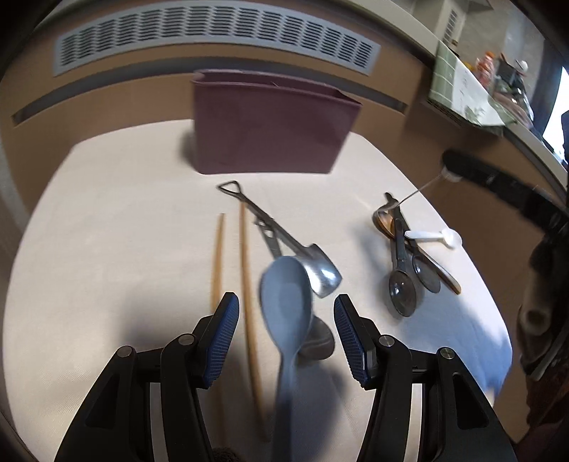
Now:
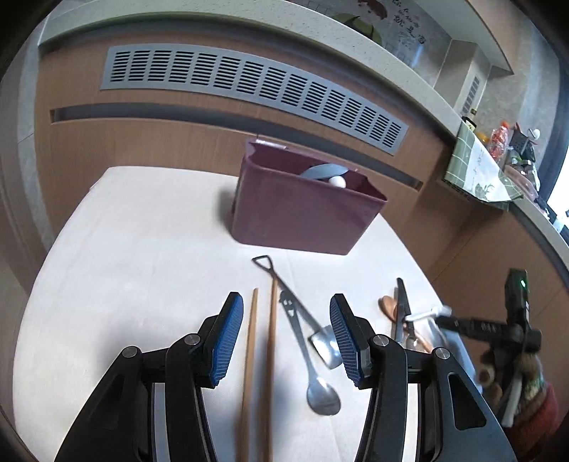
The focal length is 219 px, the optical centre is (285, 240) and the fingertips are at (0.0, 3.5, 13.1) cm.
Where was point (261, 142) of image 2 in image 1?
[213, 71]
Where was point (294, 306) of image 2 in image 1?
[271, 227]
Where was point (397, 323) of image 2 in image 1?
[396, 240]
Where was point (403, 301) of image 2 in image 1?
[399, 217]
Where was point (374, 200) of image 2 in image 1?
[346, 103]
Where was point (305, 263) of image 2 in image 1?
[279, 183]
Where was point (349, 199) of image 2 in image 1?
[318, 106]
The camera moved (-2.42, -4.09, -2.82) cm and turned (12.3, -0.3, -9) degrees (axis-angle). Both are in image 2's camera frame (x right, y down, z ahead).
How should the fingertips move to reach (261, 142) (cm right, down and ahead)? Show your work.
Match in image 1: (213, 71)
Lens distortion: too large to triangulate
Depth by eye ≈ 25.6 cm
Right of the camera ≈ -3.0 cm
Down from the camera ≈ -12.3 cm
Offset = (right, down, depth) - fingertips = (-3.0, -12.3, 25.6) - (0.0, 3.5, 13.1) = (-3.0, -15.8, 12.5) cm
Would the fingertips close on that exact spot? no
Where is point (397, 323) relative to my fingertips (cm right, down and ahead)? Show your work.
Match in image 1: (396, 240)
Lens distortion: too large to triangulate
Depth by eye ≈ 24.0 cm
Right of the camera ≈ 14.4 cm
Down from the camera ≈ 10.7 cm
Offset = (right, down, depth) - fingertips = (14.4, 10.7, 24.0) - (0.0, 3.5, 13.1) = (14.4, 7.2, 10.9) cm
Would the fingertips close on that exact spot? no
